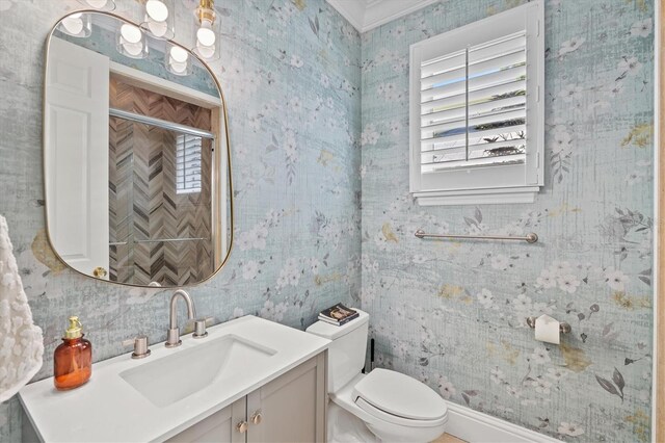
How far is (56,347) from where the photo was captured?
2.92 ft

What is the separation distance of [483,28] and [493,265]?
1.27 metres

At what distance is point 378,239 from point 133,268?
4.74 ft

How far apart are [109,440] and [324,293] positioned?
1.30 meters

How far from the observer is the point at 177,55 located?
118 centimetres

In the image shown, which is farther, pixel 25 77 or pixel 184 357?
pixel 184 357

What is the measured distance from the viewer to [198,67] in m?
1.24

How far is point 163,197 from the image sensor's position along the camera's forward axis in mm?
1132

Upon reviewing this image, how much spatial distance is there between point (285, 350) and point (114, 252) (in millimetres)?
653

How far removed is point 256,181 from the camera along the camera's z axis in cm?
147

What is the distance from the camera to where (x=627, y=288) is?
138 cm

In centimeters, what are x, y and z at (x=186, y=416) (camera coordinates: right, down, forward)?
(-35, 46, 74)

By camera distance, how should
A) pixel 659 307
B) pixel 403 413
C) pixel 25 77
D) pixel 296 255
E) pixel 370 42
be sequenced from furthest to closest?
pixel 370 42 > pixel 296 255 > pixel 403 413 > pixel 659 307 > pixel 25 77

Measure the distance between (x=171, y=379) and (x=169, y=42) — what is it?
1205 mm

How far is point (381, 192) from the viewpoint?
2.10 metres

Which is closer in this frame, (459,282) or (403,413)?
(403,413)

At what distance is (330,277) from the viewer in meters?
1.92

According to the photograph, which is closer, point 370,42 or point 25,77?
point 25,77

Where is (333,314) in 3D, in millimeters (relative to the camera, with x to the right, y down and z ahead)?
(3, 514, 1731)

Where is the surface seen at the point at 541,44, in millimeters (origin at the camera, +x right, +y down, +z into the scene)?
(1017, -861, 1521)

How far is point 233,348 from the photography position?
1.21 metres

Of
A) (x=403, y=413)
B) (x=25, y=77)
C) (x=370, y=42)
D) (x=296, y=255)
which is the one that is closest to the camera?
(x=25, y=77)

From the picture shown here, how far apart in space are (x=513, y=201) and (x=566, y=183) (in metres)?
0.23
